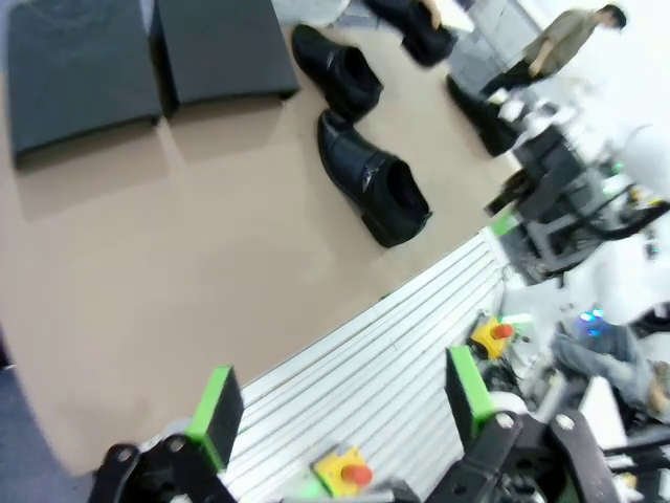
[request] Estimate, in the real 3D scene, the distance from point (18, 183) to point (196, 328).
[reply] Roughly 316 mm
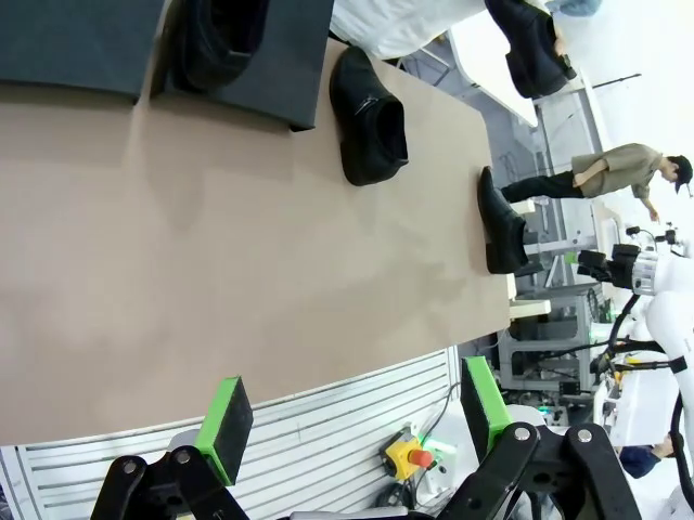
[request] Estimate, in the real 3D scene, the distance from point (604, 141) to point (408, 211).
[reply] Roughly 3622 mm
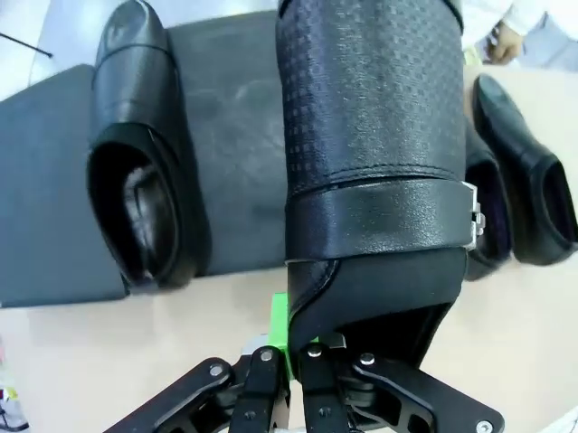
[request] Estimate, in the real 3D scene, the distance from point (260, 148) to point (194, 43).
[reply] Roughly 126 mm
